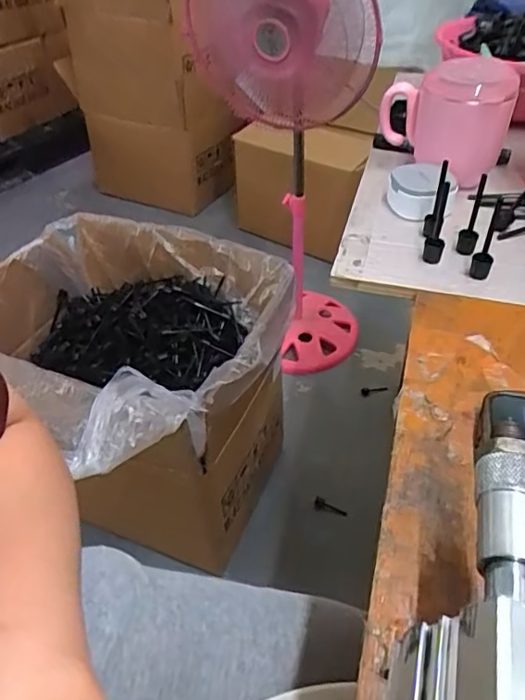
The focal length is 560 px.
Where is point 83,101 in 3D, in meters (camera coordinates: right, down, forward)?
(-0.597, -0.830, 1.879)

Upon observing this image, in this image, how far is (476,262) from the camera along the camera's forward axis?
1.328ft

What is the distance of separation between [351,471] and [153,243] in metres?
0.580

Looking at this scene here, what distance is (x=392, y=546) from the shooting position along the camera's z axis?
26.1 centimetres

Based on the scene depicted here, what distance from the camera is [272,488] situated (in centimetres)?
112.1

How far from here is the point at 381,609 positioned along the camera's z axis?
241 mm

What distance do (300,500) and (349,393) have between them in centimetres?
29.3

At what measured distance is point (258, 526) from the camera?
108.4 centimetres

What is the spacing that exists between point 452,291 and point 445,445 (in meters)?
0.146

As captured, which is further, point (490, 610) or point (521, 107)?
point (521, 107)

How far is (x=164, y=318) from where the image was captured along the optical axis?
3.034ft

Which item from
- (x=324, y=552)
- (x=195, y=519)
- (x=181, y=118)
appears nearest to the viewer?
(x=195, y=519)

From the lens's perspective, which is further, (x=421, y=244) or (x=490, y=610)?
(x=421, y=244)

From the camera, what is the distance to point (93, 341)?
917 millimetres

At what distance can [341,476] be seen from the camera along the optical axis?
1116 millimetres

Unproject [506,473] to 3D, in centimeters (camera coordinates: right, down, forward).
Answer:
(8.8, 4.5, 20.1)

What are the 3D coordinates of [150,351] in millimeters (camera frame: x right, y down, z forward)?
(-176, 2, 893)

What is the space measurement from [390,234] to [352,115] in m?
1.219

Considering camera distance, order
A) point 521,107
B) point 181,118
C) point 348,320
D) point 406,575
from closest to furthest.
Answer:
point 406,575
point 521,107
point 348,320
point 181,118

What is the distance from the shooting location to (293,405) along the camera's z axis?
1.266 metres

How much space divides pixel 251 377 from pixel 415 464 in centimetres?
43.1

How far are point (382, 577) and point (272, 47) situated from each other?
902 millimetres

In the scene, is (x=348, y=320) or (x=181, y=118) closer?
(x=348, y=320)
